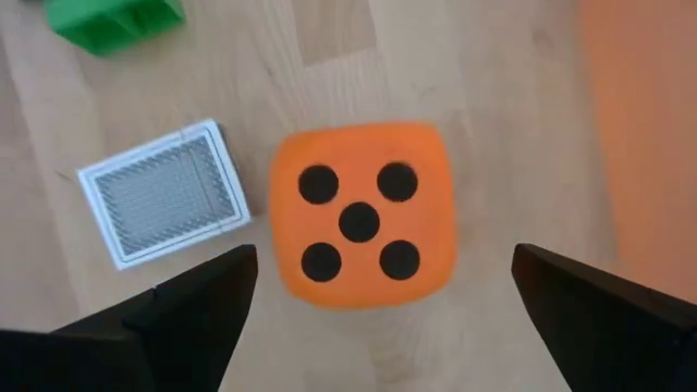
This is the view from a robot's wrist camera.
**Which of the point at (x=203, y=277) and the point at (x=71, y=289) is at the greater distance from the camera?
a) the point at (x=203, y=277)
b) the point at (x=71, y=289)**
b) the point at (x=71, y=289)

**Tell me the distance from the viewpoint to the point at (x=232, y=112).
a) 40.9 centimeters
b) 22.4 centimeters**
b) 22.4 centimeters

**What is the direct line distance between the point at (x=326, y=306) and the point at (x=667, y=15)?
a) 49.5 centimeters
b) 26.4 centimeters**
b) 26.4 centimeters

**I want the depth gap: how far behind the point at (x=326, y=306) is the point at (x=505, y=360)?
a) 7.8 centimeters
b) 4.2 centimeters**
a) 7.8 centimeters

